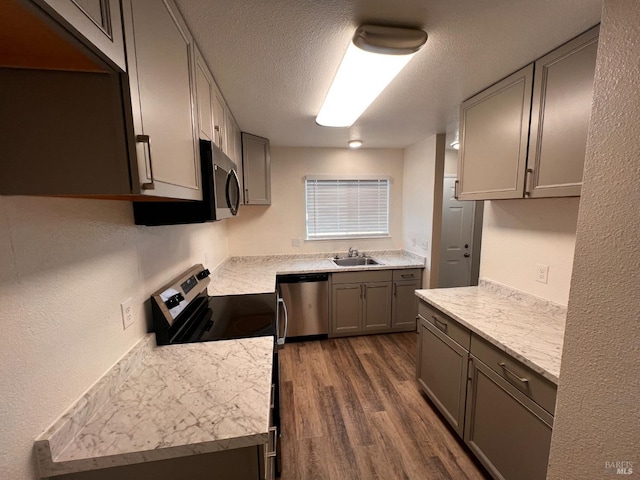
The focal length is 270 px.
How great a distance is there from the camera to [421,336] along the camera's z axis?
209 cm

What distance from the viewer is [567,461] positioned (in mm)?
692

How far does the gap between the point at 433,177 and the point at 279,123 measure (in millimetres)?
1739

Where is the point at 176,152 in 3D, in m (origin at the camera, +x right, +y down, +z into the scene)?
(-0.51, -0.31, 0.94)

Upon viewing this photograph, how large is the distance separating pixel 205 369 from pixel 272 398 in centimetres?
33

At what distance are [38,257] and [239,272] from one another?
7.00 feet

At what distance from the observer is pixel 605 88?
60 cm

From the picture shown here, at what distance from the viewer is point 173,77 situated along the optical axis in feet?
3.18

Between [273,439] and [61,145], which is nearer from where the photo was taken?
[61,145]

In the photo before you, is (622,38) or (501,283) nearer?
(622,38)

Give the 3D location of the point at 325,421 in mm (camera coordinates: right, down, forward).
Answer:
(40, 1325, 1937)

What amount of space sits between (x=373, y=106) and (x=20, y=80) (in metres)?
1.91

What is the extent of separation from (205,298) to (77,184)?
4.54 feet

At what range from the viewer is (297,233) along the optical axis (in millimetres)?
3510

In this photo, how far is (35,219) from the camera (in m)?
0.73

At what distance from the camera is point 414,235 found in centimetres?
339

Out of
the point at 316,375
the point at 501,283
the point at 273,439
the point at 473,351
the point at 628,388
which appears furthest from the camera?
the point at 316,375

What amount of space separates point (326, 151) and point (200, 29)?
238cm

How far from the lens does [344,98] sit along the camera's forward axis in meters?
1.69

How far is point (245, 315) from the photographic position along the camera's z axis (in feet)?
5.51

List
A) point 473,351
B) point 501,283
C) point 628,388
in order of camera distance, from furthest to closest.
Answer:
point 501,283 → point 473,351 → point 628,388

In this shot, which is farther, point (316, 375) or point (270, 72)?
point (316, 375)

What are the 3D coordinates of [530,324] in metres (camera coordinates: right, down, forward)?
(1.19, 0.48, 1.50)
